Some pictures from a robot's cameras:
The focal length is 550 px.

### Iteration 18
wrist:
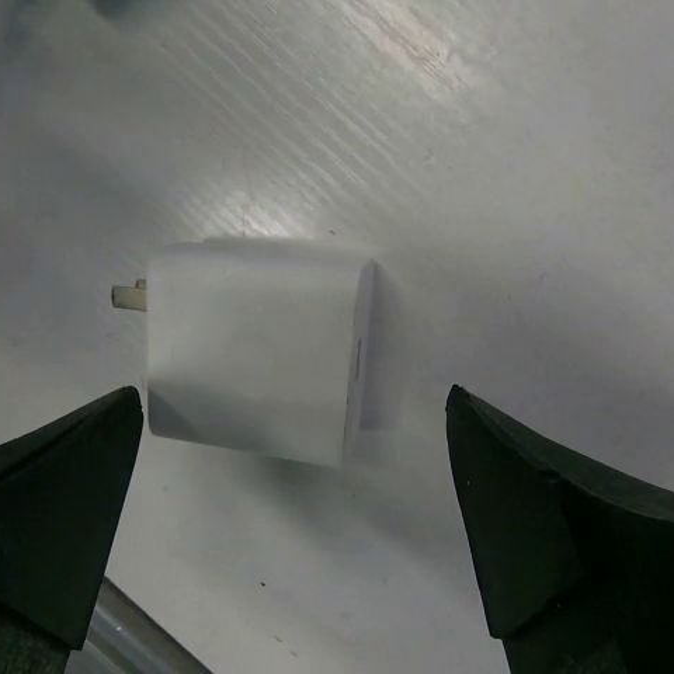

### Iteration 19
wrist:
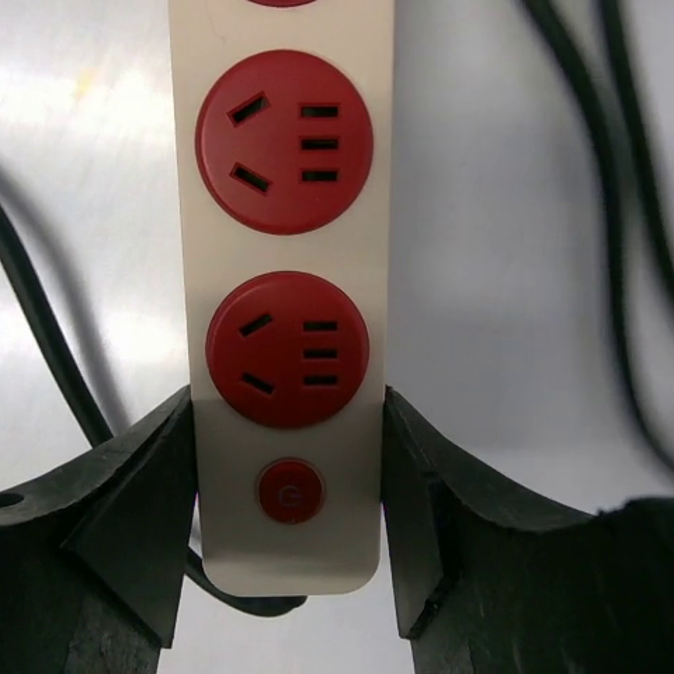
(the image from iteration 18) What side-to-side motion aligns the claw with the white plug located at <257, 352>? That's 0.008m to the left.
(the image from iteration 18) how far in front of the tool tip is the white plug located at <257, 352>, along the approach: 0.008m forward.
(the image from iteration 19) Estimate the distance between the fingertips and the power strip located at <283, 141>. Close to 0.070m.
